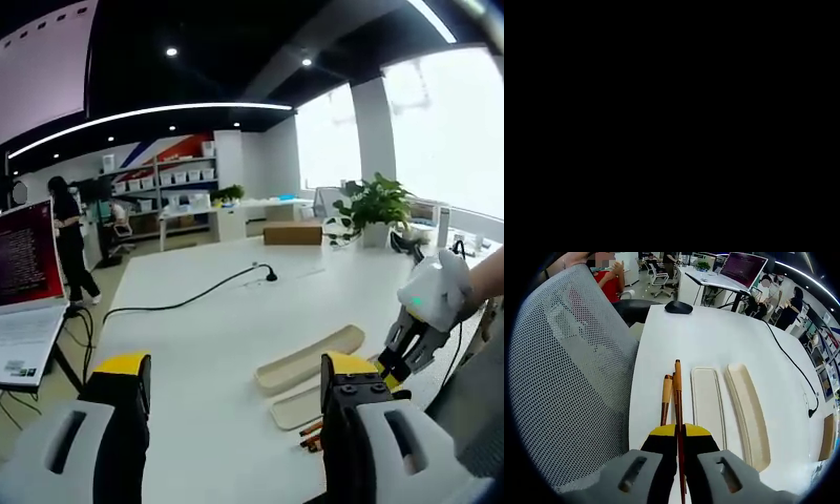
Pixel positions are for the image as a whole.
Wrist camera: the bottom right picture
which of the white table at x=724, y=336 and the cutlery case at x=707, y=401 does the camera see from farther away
the white table
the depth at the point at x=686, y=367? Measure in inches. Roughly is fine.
9 in
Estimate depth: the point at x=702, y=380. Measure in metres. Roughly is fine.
0.22 m
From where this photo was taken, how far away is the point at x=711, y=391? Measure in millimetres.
208 mm
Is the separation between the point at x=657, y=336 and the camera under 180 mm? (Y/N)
N
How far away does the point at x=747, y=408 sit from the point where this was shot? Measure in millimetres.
186 mm
